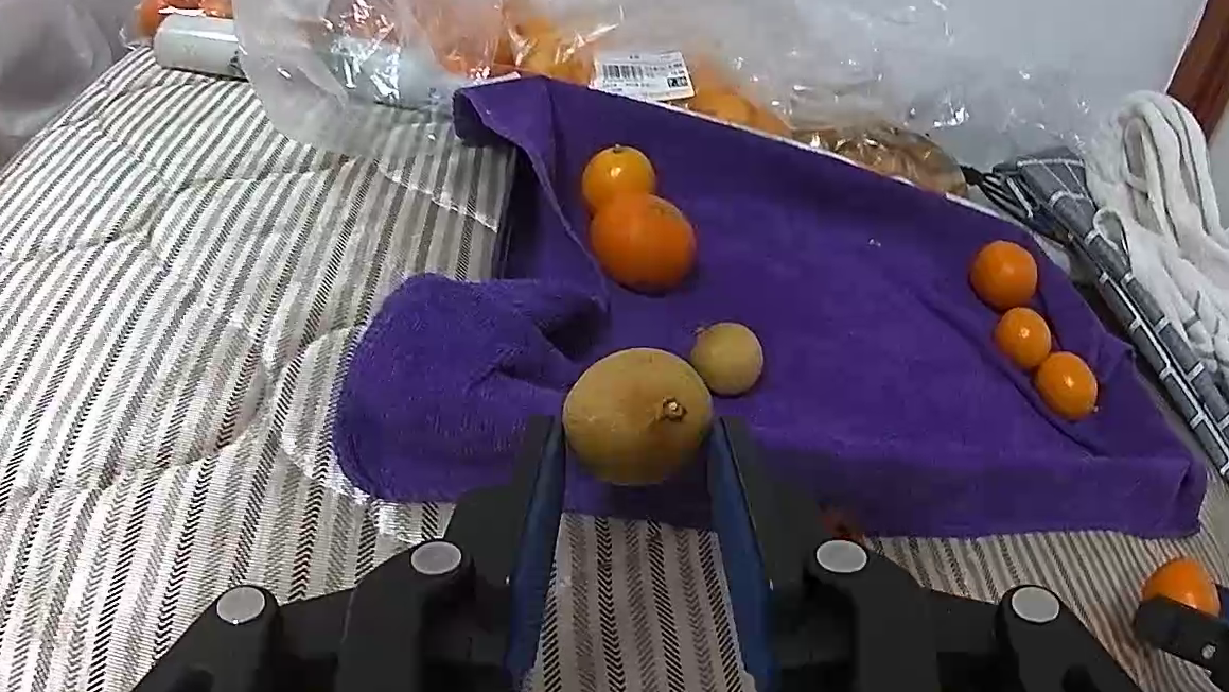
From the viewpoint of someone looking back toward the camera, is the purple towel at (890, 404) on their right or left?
left

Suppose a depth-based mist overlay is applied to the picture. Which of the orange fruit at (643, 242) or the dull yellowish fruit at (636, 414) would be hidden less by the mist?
the dull yellowish fruit

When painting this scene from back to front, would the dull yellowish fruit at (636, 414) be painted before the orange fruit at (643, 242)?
no

